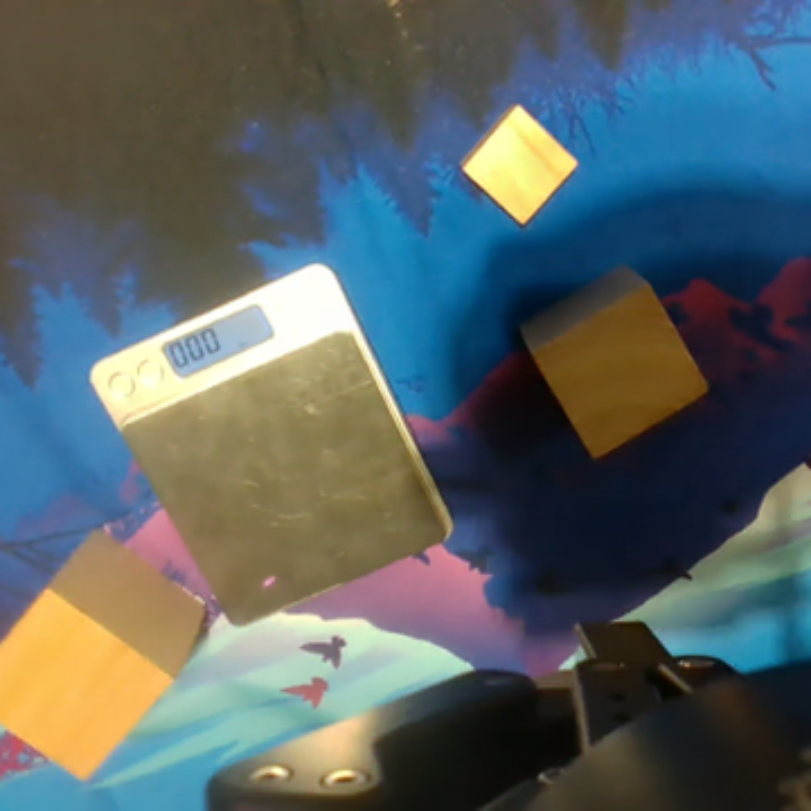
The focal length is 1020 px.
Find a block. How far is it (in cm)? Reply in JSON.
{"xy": [604, 345], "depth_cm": 36.4}
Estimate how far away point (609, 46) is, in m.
0.381
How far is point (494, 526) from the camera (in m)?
0.436
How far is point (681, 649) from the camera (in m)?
0.457
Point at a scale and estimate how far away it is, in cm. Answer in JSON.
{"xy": [251, 404], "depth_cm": 40.4}
